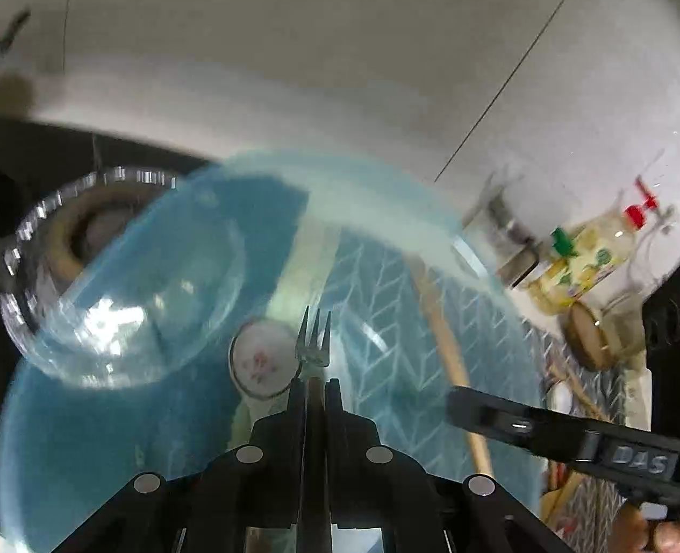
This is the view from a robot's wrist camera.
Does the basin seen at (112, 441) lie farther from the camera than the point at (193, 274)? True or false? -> False.
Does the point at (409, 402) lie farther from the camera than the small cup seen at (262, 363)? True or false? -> True.
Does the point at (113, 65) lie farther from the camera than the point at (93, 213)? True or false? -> True.
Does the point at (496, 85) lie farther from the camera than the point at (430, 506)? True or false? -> True.
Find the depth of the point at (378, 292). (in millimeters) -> 333
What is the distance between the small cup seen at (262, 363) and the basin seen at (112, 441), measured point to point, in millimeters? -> 119
